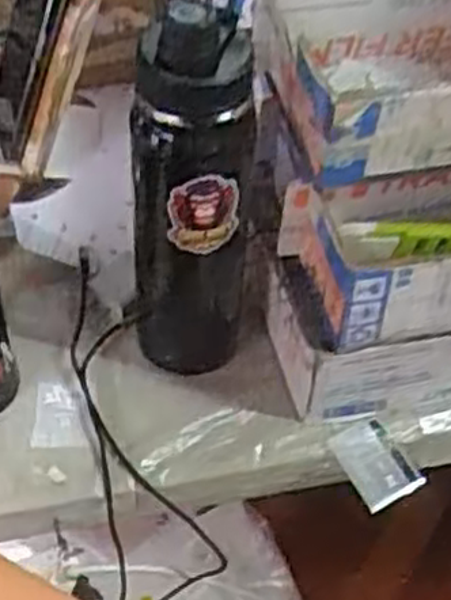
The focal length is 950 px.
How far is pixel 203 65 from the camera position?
55.0 centimetres

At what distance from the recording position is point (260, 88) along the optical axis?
2.405 feet

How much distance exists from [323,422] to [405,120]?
0.748ft

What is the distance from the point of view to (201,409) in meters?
0.709

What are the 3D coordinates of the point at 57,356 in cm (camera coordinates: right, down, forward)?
(-13.2, 4.5, 74.5)

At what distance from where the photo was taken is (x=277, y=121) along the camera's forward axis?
2.322 ft

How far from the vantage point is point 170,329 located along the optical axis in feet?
2.543

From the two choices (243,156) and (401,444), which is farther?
(401,444)

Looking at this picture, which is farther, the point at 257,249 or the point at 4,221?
the point at 4,221

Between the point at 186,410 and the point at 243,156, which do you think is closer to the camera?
the point at 243,156

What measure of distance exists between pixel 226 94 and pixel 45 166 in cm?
31.0

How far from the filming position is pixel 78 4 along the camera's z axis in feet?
2.343

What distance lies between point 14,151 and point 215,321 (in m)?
0.231

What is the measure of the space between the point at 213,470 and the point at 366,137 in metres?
0.252

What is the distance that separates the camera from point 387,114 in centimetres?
58.4

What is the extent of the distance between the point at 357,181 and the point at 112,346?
24.7 cm

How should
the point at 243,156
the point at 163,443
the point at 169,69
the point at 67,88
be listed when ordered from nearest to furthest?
the point at 169,69 → the point at 243,156 → the point at 163,443 → the point at 67,88

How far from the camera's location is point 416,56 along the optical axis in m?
0.711

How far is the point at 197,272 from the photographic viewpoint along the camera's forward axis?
0.719 metres

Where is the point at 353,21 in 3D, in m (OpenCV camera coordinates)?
(0.087, -0.187, 0.687)

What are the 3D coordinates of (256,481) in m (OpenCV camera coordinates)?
(0.023, 0.135, 0.695)

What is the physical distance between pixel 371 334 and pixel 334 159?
0.116 m

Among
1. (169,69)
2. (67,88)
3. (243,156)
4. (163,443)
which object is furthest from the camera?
(67,88)
